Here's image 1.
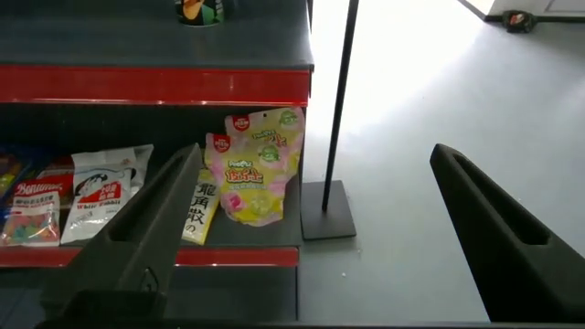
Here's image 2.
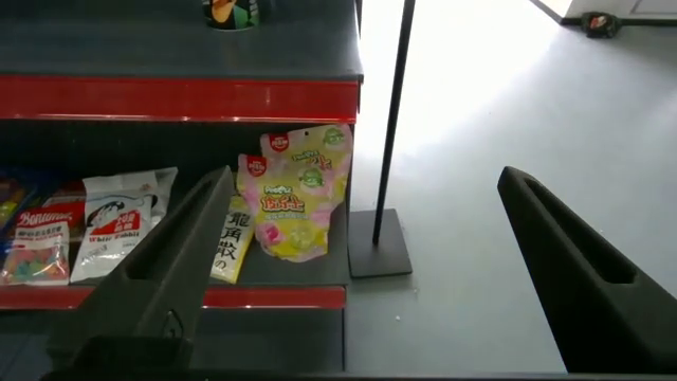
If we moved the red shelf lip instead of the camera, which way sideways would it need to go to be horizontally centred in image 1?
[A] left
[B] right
[B] right
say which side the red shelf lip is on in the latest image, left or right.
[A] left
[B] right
[A] left
